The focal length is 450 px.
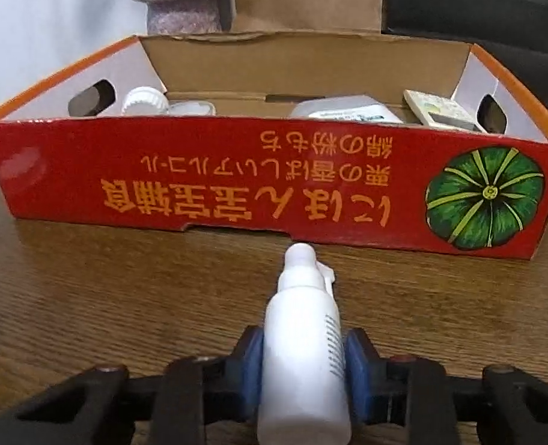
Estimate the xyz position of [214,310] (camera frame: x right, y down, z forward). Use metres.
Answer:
(-0.027, 0.039, 0.198)

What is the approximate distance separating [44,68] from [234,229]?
0.777 metres

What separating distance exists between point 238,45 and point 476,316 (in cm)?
33.1

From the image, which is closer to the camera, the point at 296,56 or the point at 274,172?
the point at 274,172

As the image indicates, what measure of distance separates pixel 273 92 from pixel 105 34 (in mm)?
465

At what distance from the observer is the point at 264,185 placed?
0.715ft

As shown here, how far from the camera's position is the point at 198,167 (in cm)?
21.8

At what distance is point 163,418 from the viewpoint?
0.070 meters

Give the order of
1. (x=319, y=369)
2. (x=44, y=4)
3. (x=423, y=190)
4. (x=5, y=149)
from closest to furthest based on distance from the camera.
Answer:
(x=319, y=369) → (x=423, y=190) → (x=5, y=149) → (x=44, y=4)

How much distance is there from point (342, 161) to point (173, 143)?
0.082 meters

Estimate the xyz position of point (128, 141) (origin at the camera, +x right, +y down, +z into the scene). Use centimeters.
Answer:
(-7.4, -4.1, 21.6)

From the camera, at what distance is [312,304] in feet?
0.470

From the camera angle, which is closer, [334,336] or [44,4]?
[334,336]

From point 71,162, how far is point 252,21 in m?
0.416

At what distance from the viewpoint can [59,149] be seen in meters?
0.227

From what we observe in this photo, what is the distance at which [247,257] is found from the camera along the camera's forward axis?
22.8 centimetres

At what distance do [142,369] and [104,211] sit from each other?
0.368 ft

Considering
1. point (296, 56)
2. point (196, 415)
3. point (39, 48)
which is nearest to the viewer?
point (196, 415)

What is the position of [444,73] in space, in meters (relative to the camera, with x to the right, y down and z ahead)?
(0.157, -0.140, 0.377)

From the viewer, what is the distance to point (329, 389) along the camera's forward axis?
11.3 cm

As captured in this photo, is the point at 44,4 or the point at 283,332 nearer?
the point at 283,332

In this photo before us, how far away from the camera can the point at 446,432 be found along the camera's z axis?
0.063 metres

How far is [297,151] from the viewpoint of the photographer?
0.667 feet
